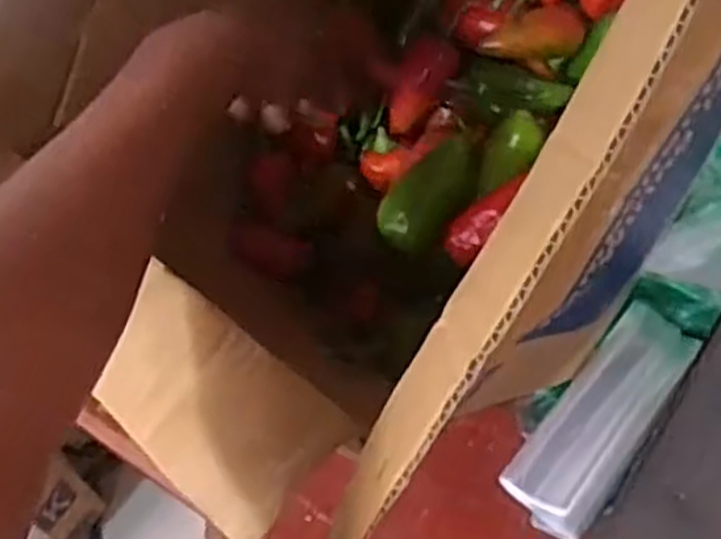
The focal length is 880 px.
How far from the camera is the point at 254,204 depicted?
60.5 centimetres

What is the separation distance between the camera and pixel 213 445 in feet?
1.290

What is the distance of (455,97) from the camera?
60.7cm

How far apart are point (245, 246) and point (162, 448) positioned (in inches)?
8.60

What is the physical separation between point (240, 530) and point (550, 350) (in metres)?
0.255

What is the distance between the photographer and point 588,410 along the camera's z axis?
627 millimetres

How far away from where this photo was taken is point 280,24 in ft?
1.985

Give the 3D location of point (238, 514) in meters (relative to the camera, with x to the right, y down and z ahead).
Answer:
(-0.052, 0.106, 0.383)

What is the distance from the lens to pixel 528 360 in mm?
537

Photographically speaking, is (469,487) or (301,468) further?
(469,487)

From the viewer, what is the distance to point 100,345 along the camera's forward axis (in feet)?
1.047

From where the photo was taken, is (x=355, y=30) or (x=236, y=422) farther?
(x=355, y=30)

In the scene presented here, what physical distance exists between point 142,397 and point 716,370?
340mm

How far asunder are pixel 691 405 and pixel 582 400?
11.8 centimetres

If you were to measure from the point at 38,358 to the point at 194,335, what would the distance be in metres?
0.123

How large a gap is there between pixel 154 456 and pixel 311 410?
7.8cm

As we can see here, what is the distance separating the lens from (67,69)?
1.623 ft

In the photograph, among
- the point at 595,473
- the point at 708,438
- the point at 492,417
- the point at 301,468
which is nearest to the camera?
the point at 301,468

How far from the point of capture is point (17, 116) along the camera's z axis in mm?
475

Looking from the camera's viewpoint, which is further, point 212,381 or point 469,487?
point 469,487

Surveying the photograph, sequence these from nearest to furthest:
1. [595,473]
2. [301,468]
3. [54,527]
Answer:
[301,468]
[595,473]
[54,527]

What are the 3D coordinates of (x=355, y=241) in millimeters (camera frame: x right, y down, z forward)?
(-3, -20, 621)

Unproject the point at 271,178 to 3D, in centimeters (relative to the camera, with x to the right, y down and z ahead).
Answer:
(-6.0, -6.2, 61.4)
